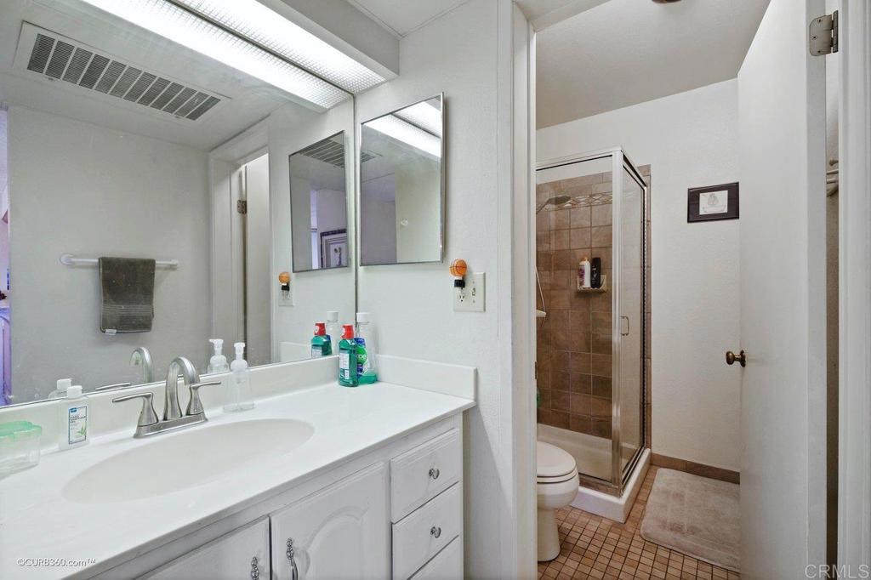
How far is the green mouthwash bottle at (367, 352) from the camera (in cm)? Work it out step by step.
Edge pixels: (364, 312), (368, 384)
Real size ~ 27.5 cm
Apparent size = sqrt((368 - 364)**2 + (384 - 312)**2) = 72 px
Focal length ~ 360 px
Distance = focal length * real size / apparent size = 360 * 27.5 / 72 = 137.5 cm
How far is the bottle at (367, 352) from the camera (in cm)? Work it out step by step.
Edge pixels: (364, 312), (368, 384)
Real size ~ 27.4 cm
Apparent size = sqrt((368 - 364)**2 + (384 - 312)**2) = 72 px
Distance = focal length * real size / apparent size = 360 * 27.4 / 72 = 137.0 cm
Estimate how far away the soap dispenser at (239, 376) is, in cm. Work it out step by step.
Edge pixels: (239, 341), (239, 411)
Real size ~ 20.3 cm
Apparent size = 411 - 341 = 70 px
Distance = focal length * real size / apparent size = 360 * 20.3 / 70 = 104.4 cm
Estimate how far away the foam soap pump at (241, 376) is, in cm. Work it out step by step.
Edge pixels: (243, 342), (236, 411)
Real size ~ 20.4 cm
Apparent size = sqrt((243 - 236)**2 + (411 - 342)**2) = 69 px
Distance = focal length * real size / apparent size = 360 * 20.4 / 69 = 106.4 cm
